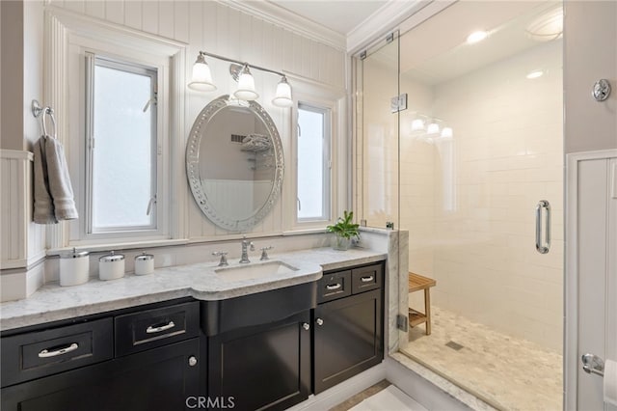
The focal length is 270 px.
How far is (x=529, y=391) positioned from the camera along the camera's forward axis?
66.1 inches

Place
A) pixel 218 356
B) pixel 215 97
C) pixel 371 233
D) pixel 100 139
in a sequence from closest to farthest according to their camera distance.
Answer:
pixel 218 356 < pixel 100 139 < pixel 215 97 < pixel 371 233

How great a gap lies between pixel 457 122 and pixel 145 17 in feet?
9.03

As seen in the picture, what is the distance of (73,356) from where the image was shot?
40.7 inches

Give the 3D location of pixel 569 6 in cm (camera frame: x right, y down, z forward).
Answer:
(114, -87, 120)

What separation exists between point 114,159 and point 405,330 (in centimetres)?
231

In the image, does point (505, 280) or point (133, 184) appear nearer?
point (133, 184)

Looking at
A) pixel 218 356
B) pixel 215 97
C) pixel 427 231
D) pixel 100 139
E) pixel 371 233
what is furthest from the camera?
pixel 427 231

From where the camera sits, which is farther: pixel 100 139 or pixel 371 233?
pixel 371 233

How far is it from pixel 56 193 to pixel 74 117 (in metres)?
0.52

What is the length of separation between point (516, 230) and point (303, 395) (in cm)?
225

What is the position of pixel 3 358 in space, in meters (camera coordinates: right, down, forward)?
(-1.03, 0.52, 0.92)

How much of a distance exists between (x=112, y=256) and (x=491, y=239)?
300 cm

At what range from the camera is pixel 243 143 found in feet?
6.60

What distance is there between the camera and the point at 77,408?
105cm

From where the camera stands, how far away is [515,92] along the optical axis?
2.45 meters

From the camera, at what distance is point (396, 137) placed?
2.46 m

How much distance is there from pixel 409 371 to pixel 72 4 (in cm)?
298

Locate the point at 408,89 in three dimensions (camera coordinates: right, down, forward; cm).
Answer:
(93, -109, 255)

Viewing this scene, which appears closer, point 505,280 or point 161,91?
point 161,91

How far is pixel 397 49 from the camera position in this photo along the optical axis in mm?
2264

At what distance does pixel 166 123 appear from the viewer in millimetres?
1731

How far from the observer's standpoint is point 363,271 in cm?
192
